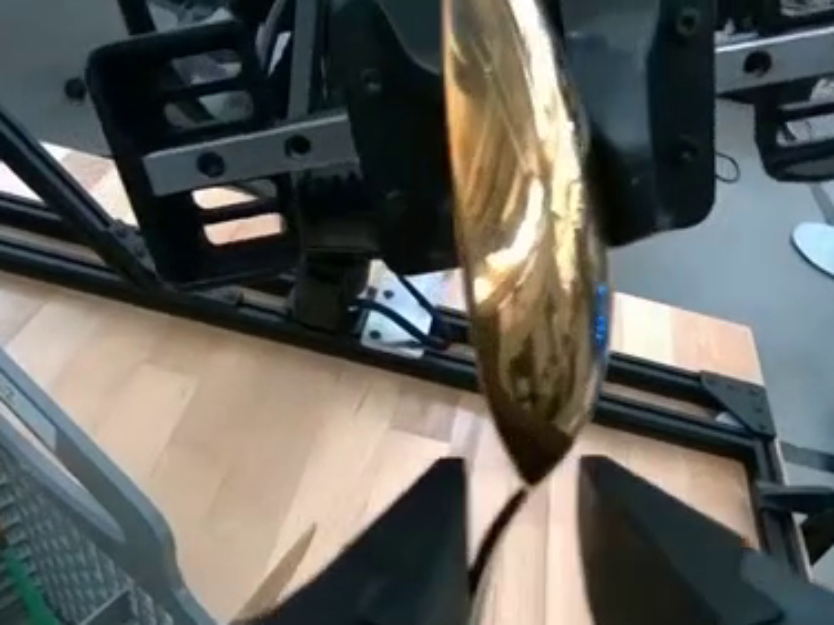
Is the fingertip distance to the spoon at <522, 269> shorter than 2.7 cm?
no
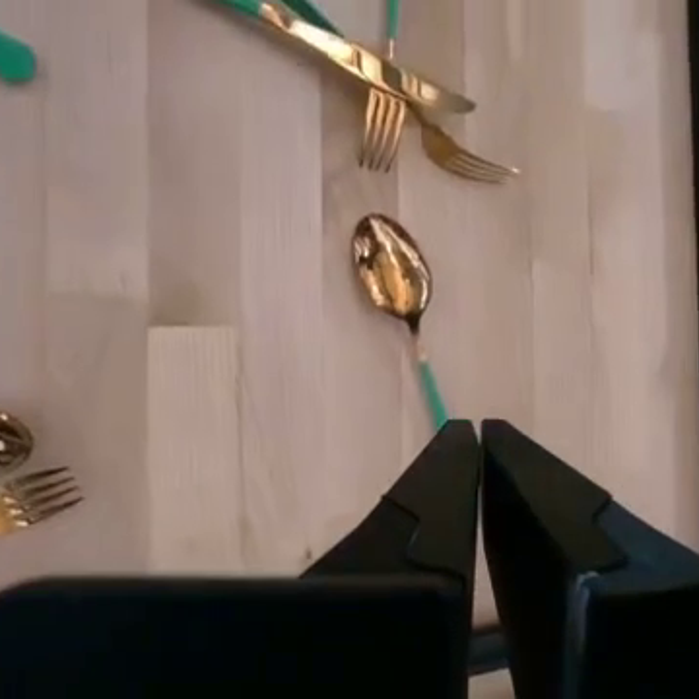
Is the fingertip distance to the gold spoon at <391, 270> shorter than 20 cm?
no
